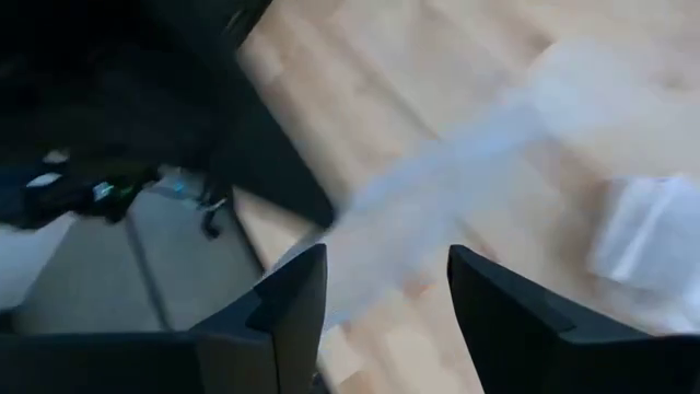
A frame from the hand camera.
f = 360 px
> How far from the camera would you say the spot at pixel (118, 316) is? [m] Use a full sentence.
The spot at pixel (118, 316) appears at a camera distance of 2.082 m.
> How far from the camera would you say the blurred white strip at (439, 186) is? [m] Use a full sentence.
The blurred white strip at (439, 186) appears at a camera distance of 0.358 m.
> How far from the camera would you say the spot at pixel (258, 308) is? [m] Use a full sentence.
The spot at pixel (258, 308) appears at a camera distance of 0.066 m.
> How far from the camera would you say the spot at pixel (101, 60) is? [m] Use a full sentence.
The spot at pixel (101, 60) appears at a camera distance of 0.077 m.
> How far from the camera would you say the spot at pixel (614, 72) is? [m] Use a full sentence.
The spot at pixel (614, 72) appears at a camera distance of 0.288 m.
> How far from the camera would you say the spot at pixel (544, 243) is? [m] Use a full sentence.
The spot at pixel (544, 243) appears at a camera distance of 0.305 m.
